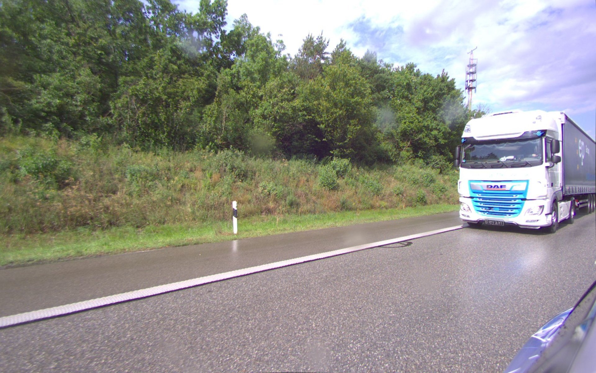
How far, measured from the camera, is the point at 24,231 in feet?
26.6

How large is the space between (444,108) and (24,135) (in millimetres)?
33769

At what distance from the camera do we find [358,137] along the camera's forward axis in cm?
2147

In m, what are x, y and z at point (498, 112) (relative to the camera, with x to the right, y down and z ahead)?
(6.93, -2.28, 10.42)

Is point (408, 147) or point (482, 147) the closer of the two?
point (482, 147)

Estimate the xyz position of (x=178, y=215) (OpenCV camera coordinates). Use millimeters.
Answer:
(-4051, 1081, 10772)

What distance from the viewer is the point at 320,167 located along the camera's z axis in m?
19.4

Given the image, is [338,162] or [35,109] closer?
[35,109]

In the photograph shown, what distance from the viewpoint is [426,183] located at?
2499cm

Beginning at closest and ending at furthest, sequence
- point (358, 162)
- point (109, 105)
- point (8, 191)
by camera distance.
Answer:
point (8, 191) → point (109, 105) → point (358, 162)

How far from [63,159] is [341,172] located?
557 inches

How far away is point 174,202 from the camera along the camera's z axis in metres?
11.1

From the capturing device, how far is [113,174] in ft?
38.0

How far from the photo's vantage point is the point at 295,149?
20559mm

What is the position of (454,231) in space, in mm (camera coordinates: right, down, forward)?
(5071, 1459, 9715)

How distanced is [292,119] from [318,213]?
26.2 ft

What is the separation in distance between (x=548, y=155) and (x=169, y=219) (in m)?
12.1

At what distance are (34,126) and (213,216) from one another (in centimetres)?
849

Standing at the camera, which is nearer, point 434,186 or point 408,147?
point 434,186

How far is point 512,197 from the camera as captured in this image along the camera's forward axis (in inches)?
380

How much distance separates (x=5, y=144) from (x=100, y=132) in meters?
4.25

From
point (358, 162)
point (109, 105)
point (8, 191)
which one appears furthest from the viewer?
point (358, 162)

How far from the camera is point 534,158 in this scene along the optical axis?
364 inches
